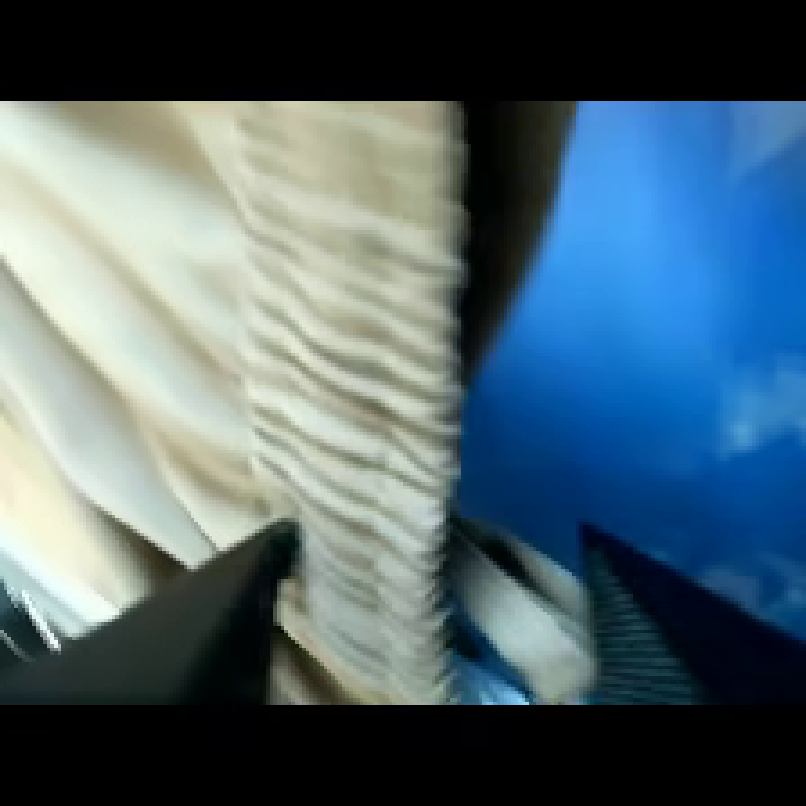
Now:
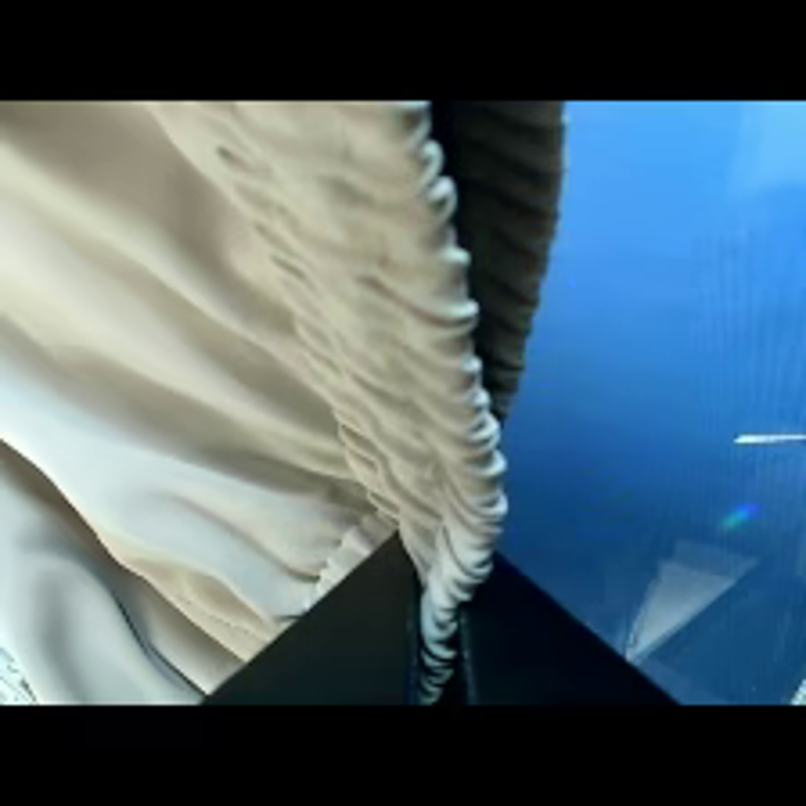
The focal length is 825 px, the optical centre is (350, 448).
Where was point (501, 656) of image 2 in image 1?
on the gripper
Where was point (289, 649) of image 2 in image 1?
on the gripper
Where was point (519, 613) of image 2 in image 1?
on the gripper
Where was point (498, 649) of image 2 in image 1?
on the gripper
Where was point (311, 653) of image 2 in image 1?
on the gripper
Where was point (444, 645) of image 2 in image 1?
moved
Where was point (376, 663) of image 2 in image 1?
on the gripper
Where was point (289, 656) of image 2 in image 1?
on the gripper
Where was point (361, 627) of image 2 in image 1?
on the gripper
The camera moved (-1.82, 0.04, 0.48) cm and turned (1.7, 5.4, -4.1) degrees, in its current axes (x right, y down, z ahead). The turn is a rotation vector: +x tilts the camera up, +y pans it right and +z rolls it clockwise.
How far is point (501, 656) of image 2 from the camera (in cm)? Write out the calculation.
Match in image 1: it moves with the camera, so can't triangulate
Depth ≈ 10.8 cm
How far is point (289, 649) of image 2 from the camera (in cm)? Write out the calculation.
Match in image 1: it moves with the camera, so can't triangulate
Depth ≈ 11.1 cm
